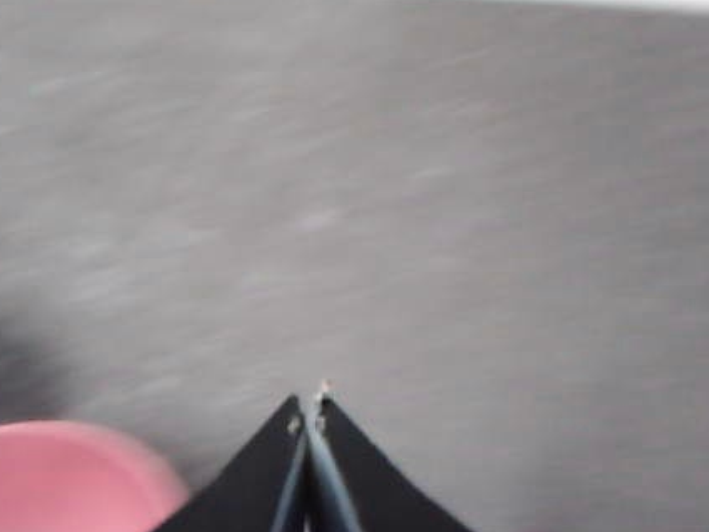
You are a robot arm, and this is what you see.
Q1. Need depth of the surface at (544, 442) from the camera.
A1. 372 mm

Q2. What's the camera depth reading for the surface at (568, 237)?
A2. 479 mm

Q3. the camera and the surface at (601, 112) less than 730 mm apart?
A3. yes

